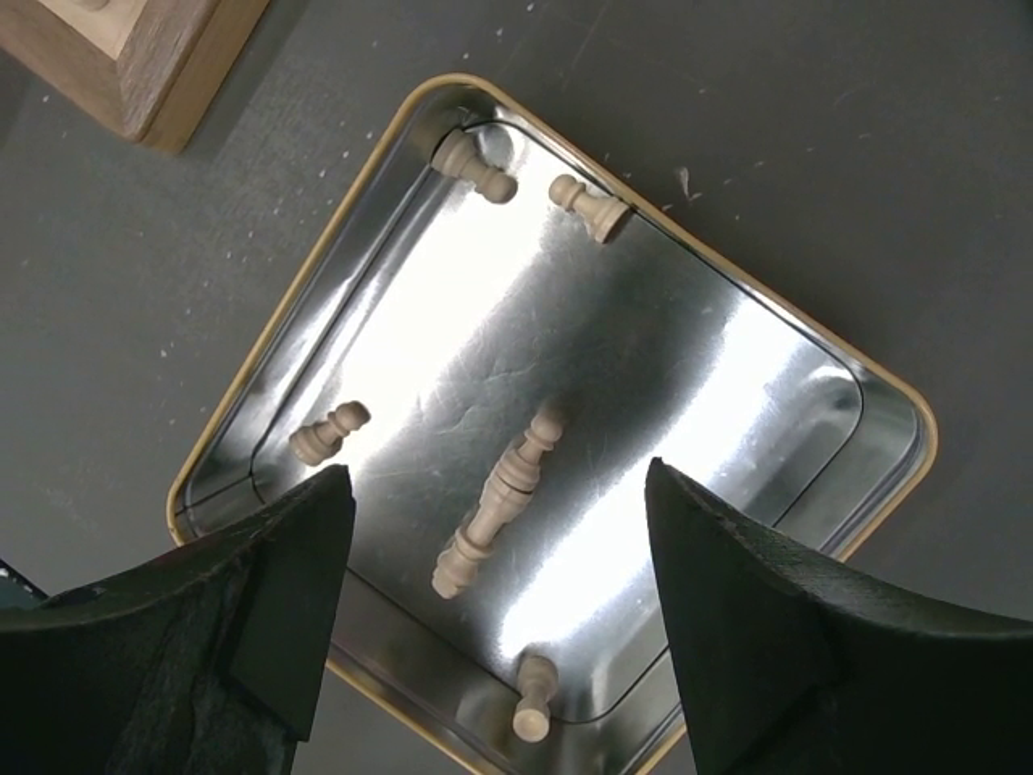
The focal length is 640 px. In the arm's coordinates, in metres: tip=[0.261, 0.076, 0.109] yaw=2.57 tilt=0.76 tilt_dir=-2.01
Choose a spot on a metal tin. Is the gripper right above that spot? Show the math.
Metal tin: at (759, 420)
Spot straight below the gripper: (532, 419)
Offset right in the image: about 0.084 m
Offset up in the image: about 0.001 m
Image right, in the arm's axes = (cos(yaw), sin(yaw)) = (cos(2.57), sin(2.57)) = (-0.841, 0.541)
Image up, in the arm's axes = (-sin(yaw), cos(yaw)) = (-0.541, -0.841)
Move = offset right * image right + offset up * image up = 0.084 * (-0.841, 0.541) + 0.001 * (-0.541, -0.841) = (-0.071, 0.045) m
Goal = tip + move = (0.261, 0.076) + (-0.071, 0.045) = (0.190, 0.121) m
Length of the move = sqrt((-0.071)^2 + 0.045^2) = 0.084 m
Lined up (within 0.02 m)? 0.084 >= 0.02, so no
